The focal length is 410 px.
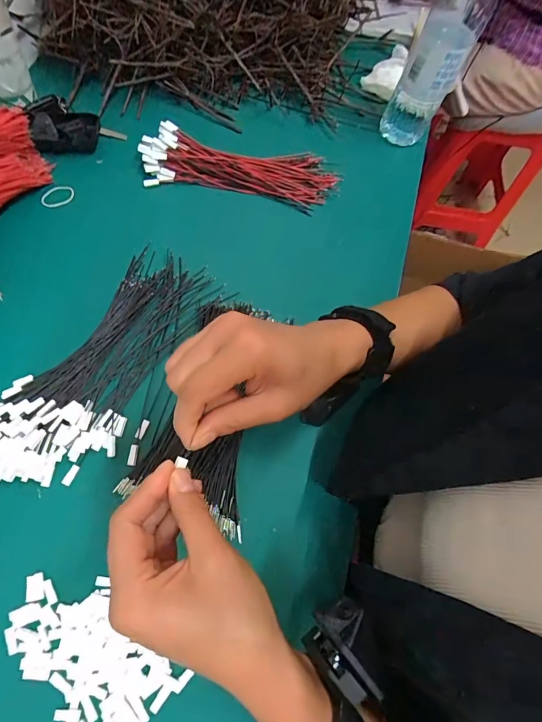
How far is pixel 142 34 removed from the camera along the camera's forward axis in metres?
0.53

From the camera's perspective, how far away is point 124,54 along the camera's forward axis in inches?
21.56

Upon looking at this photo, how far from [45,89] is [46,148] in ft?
0.66

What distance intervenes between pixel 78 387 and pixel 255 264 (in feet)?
1.06

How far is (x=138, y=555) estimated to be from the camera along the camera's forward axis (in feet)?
0.68

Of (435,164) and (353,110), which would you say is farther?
(435,164)

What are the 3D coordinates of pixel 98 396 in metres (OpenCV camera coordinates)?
(-0.174, 0.037, 0.397)

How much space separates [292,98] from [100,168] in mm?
311

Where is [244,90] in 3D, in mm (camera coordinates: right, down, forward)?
(-43, -406, 627)

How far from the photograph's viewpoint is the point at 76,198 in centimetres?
50.9

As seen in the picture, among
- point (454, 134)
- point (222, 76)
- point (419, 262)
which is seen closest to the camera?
point (222, 76)

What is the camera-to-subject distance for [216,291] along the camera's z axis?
472 mm

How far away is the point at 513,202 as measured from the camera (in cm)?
150.6

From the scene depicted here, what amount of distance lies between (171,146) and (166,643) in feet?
1.77

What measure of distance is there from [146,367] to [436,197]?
1.35m

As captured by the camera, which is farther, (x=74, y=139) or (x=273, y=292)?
(x=273, y=292)

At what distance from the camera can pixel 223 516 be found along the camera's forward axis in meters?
0.38

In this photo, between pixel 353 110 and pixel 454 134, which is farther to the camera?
pixel 454 134

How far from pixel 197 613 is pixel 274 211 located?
486 millimetres

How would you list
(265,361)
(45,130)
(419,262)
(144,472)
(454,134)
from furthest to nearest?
(454,134), (419,262), (45,130), (144,472), (265,361)

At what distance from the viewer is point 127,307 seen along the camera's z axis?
17.44 inches

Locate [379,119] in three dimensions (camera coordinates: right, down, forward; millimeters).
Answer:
(163, -369, 662)

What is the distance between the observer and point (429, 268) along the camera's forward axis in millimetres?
1155
